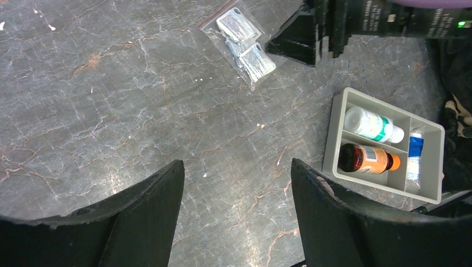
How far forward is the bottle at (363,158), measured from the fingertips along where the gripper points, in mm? 116mm forward.
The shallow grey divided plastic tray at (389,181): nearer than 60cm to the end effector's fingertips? Yes
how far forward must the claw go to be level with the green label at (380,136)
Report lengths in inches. Around 6.2in to go.
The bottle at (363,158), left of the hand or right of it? Looks like right.
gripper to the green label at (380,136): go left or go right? Should be right.
